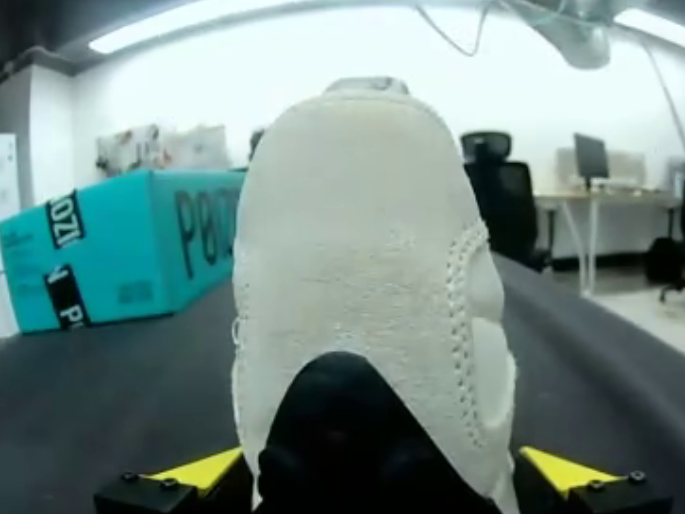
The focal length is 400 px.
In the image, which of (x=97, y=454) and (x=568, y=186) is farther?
(x=568, y=186)

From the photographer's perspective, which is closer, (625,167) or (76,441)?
(76,441)

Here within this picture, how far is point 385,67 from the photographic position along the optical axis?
2961 mm

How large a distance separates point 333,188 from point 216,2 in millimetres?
3292

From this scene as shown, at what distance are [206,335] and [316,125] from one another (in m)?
0.292

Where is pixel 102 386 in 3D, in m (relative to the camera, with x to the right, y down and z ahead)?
(-0.175, 0.085, 0.238)

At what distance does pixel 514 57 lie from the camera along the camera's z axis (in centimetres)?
290.1

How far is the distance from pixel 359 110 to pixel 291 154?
1.4 centimetres

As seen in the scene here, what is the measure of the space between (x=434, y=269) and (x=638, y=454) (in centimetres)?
13.1

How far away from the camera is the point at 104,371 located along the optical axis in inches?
10.49

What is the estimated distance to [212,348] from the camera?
290 mm

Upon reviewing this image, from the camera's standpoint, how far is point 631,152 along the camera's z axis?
2.984m

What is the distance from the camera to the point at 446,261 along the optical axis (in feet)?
0.200

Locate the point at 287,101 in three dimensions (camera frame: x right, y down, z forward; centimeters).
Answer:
(-45.7, -125.3, 301.7)

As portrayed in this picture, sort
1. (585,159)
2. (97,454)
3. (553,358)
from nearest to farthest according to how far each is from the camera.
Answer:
(97,454) < (553,358) < (585,159)

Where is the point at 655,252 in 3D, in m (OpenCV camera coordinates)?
(2.571, -0.132, 2.570)

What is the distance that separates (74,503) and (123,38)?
12.029 feet

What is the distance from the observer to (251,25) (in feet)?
9.630

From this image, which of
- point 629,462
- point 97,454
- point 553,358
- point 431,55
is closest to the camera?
point 629,462

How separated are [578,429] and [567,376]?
0.161 ft

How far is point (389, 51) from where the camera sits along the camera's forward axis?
2.940m

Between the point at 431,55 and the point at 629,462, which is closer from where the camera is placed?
the point at 629,462

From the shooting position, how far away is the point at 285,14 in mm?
2912
